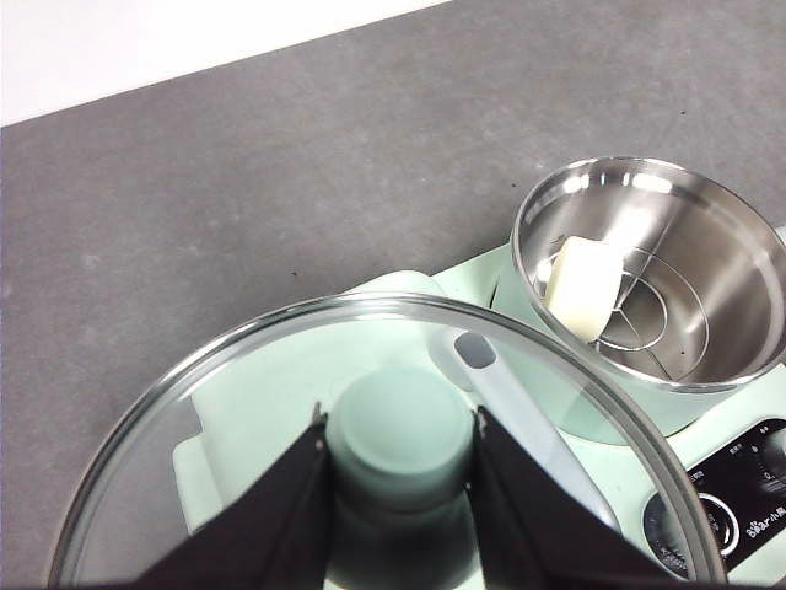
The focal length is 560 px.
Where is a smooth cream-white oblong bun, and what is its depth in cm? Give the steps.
Pixel: (585, 279)
Edge pixels: (549, 278), (616, 298)
Span in pixels = √((616 − 549)² + (298 − 278)²) = 70 px
Physical span ≈ 4.0 cm
Distance from the camera = focal length × physical span ÷ span in pixels = 560 × 4.0 ÷ 70 = 32.0 cm
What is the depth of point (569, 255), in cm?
33.6
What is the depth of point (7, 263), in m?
0.452
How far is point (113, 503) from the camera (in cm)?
14.3
